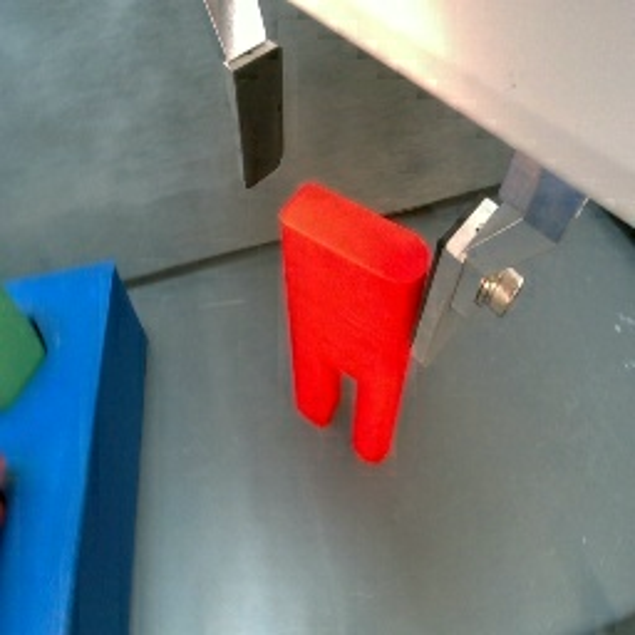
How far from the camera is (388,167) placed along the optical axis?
0.275 m

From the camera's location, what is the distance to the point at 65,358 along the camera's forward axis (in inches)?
6.84

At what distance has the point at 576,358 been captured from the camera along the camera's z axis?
223mm

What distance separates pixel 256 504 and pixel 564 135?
0.556 feet

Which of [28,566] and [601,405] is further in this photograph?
[601,405]

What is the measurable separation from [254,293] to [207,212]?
5.2cm

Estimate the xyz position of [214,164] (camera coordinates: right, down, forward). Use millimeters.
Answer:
(-63, -77, 256)

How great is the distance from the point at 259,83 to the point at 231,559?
0.153 meters

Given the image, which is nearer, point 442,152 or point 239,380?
point 239,380

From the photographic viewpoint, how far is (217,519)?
0.610ft

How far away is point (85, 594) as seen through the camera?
136mm

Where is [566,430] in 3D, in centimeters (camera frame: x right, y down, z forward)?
(13.4, 4.3, 20.1)

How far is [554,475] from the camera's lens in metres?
0.190

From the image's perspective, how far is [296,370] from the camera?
0.189 m

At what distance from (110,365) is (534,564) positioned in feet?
0.673

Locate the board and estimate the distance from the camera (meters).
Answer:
(75, 475), 0.147 meters

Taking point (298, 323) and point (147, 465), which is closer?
point (298, 323)

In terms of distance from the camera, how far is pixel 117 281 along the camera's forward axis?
204 mm
